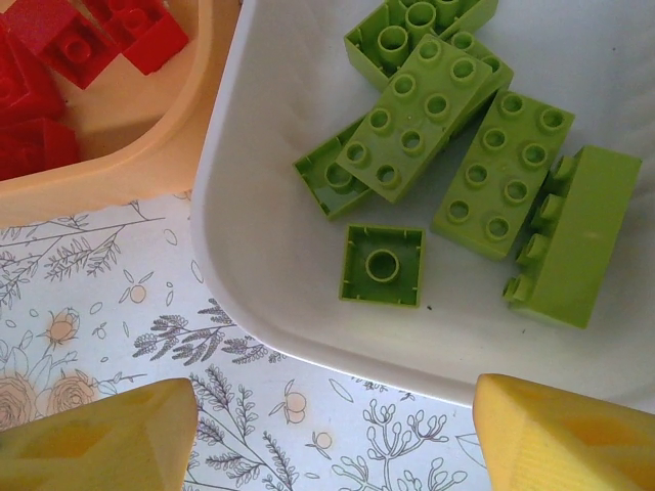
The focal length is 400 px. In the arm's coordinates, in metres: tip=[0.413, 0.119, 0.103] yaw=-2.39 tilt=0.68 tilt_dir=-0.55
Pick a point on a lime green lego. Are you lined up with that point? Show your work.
Lime green lego: pixel (563, 260)
Going straight down, the gripper lands at: (351, 385)
Error right in the image ≈ 0.071 m
Error up in the image ≈ 0.038 m
Image right, in the arm's axes = (cos(yaw), sin(yaw)) = (cos(-2.39), sin(-2.39)) = (-0.731, -0.683)
Image up, in the arm's axes = (-sin(yaw), cos(yaw)) = (0.683, -0.731)
Move = error right × image right + error up × image up = 0.071 × (-0.731, -0.683) + 0.038 × (0.683, -0.731) = (-0.026, -0.076) m
Goal = tip + move = (0.413, 0.119) + (-0.026, -0.076) = (0.387, 0.043) m
Length of the move = √((-0.026)² + (-0.076)²) = 0.080 m
Lined up (within 0.02 m)? 0.080 ≥ 0.02, so no
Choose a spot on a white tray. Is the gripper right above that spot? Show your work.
White tray: pixel (580, 56)
Going straight down, the gripper lands at: (351, 385)
Error right in the image ≈ 0.100 m
Error up in the image ≈ 0.134 m
Image right, in the arm's axes = (cos(yaw), sin(yaw)) = (cos(-2.39), sin(-2.39)) = (-0.731, -0.683)
Image up, in the arm's axes = (-sin(yaw), cos(yaw)) = (0.683, -0.731)
Move = error right × image right + error up × image up = 0.100 × (-0.731, -0.683) + 0.134 × (0.683, -0.731) = (0.018, -0.166) m
Goal = tip + move = (0.413, 0.119) + (0.018, -0.166) = (0.431, -0.047) m
Length of the move = √(0.018² + (-0.166)²) = 0.167 m
Lined up (within 0.02 m)? 0.167 ≥ 0.02, so no
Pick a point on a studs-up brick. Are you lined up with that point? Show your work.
Studs-up brick: pixel (485, 207)
Going straight down, the gripper lands at: (351, 385)
Error right in the image ≈ 0.049 m
Error up in the image ≈ 0.061 m
Image right, in the arm's axes = (cos(yaw), sin(yaw)) = (cos(-2.39), sin(-2.39)) = (-0.731, -0.683)
Image up, in the arm's axes = (-sin(yaw), cos(yaw)) = (0.683, -0.731)
Move = error right × image right + error up × image up = 0.049 × (-0.731, -0.683) + 0.061 × (0.683, -0.731) = (0.006, -0.078) m
Goal = tip + move = (0.413, 0.119) + (0.006, -0.078) = (0.419, 0.041) m
Length of the move = √(0.006² + (-0.078)²) = 0.078 m
Lined up (within 0.02 m)? 0.078 ≥ 0.02, so no
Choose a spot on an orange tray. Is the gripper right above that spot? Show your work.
Orange tray: pixel (139, 125)
Going straight down, the gripper lands at: (351, 385)
Error right in the image ≈ -0.123 m
Error up in the image ≈ 0.129 m
Image right, in the arm's axes = (cos(yaw), sin(yaw)) = (cos(-2.39), sin(-2.39)) = (-0.731, -0.683)
Image up, in the arm's axes = (-sin(yaw), cos(yaw)) = (0.683, -0.731)
Move = error right × image right + error up × image up = -0.123 × (-0.731, -0.683) + 0.129 × (0.683, -0.731) = (0.178, -0.010) m
Goal = tip + move = (0.413, 0.119) + (0.178, -0.010) = (0.591, 0.109) m
Length of the move = √(0.178² + (-0.010)²) = 0.178 m
Lined up (within 0.02 m)? 0.178 ≥ 0.02, so no
